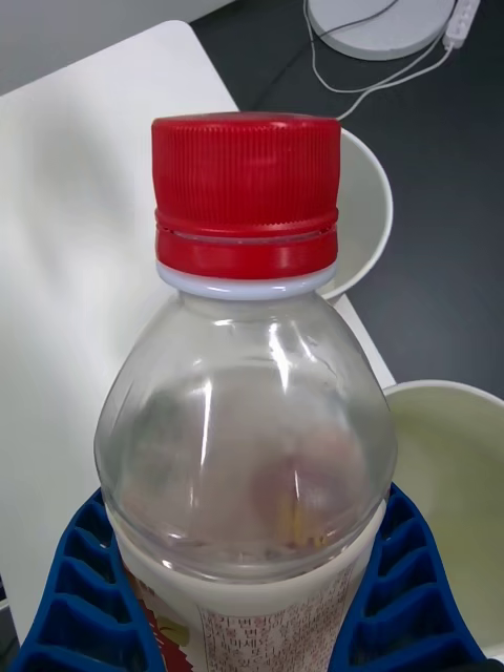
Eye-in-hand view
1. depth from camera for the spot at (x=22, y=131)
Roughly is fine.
72 centimetres, roughly.
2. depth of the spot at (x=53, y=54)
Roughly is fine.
Looks like 124 centimetres.
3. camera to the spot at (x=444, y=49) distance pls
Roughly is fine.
Maybe 155 centimetres.
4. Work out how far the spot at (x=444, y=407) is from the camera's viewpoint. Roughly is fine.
39 centimetres from the camera.
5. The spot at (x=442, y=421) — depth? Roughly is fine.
Its depth is about 43 centimetres.
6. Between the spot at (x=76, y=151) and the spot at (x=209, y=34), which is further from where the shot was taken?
The spot at (x=209, y=34).
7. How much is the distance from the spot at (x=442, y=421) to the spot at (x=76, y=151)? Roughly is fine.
It comes to 70 centimetres.
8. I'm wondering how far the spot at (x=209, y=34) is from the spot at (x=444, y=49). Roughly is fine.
The distance is about 92 centimetres.
